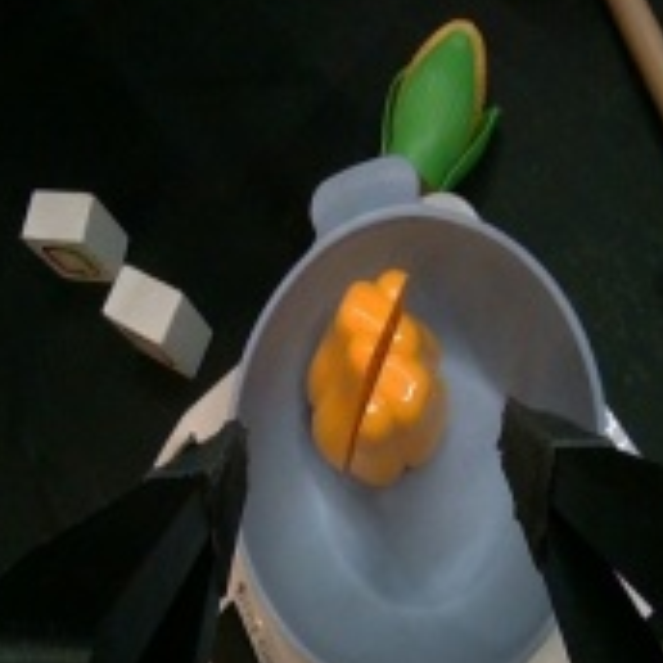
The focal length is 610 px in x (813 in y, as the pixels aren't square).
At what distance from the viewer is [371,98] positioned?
0.33 metres

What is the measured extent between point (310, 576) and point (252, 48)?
0.820 ft

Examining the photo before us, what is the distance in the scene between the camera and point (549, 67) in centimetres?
31.0

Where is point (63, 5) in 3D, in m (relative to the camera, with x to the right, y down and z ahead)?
(-0.182, -0.165, 0.419)

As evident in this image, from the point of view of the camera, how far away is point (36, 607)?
2.99 inches

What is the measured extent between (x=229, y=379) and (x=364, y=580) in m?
0.09

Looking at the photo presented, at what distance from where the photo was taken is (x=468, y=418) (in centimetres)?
22.8

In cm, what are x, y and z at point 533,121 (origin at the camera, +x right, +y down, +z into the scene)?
(10.1, -7.8, 30.3)

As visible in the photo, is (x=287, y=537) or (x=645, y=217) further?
(x=645, y=217)

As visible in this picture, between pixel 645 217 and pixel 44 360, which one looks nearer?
pixel 645 217

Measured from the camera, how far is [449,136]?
271 millimetres

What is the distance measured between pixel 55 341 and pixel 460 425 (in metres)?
0.23

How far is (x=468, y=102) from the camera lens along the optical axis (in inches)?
10.82

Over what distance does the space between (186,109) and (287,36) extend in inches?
2.64

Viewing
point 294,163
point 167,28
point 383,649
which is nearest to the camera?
point 383,649

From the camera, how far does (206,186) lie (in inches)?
13.41

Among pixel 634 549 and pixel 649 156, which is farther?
pixel 649 156

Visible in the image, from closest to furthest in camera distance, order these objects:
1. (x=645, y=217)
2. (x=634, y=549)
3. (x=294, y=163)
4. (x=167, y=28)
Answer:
(x=634, y=549) → (x=645, y=217) → (x=294, y=163) → (x=167, y=28)

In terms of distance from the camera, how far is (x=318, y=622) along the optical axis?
0.629ft

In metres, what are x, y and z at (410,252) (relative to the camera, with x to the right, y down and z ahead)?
(0.028, -0.021, 0.216)

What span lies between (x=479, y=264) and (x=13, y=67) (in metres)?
0.35

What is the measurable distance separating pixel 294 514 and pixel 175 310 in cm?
9.9

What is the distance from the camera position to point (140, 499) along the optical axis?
0.342 ft
